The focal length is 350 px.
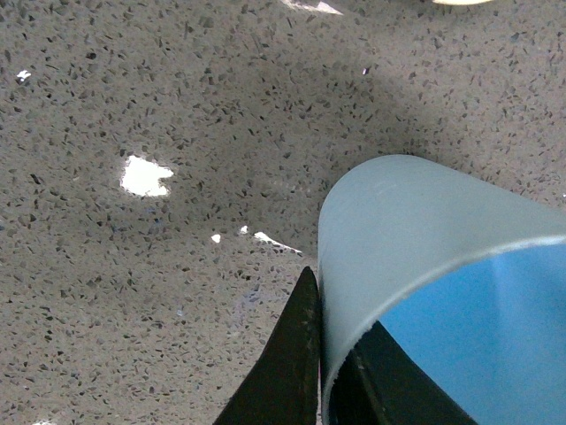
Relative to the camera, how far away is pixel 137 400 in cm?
15.4

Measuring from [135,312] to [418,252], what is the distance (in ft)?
0.387

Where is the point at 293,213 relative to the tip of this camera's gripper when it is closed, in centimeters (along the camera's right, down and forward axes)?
(-0.6, -2.0, 4.1)

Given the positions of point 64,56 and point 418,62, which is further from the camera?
point 418,62

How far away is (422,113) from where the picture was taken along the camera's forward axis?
14.2 cm

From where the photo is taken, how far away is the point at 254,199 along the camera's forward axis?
0.138 m

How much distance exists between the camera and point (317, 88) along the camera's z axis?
0.130 meters

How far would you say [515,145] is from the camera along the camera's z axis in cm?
15.5

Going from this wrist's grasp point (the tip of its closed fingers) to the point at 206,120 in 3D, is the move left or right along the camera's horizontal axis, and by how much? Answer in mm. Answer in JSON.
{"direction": "left", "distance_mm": 38}

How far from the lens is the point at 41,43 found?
109mm

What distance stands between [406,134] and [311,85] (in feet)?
0.145

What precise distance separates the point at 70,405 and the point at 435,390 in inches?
6.04

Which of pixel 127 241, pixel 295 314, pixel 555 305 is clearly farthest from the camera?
pixel 127 241

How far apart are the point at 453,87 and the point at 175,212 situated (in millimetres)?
121

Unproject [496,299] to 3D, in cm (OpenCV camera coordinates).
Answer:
(7.6, 2.9, 12.4)

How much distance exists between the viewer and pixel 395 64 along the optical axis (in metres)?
0.134

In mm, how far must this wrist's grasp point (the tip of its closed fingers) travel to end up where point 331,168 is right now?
55

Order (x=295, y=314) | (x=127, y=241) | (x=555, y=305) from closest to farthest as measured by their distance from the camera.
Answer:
(x=295, y=314), (x=555, y=305), (x=127, y=241)

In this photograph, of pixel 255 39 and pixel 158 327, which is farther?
pixel 158 327

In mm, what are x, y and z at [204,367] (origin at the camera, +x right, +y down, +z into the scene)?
(-35, 67, 156)

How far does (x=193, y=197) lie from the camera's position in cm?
13.3

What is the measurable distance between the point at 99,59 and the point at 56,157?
0.118 ft

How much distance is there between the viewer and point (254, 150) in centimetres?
13.3

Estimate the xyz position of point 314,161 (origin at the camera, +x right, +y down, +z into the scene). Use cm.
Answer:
(1.2, -2.2, 13.9)

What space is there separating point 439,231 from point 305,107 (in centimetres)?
7.9

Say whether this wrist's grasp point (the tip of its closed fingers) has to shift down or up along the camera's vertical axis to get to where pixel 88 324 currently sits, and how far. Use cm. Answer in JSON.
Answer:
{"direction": "down", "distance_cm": 2.4}
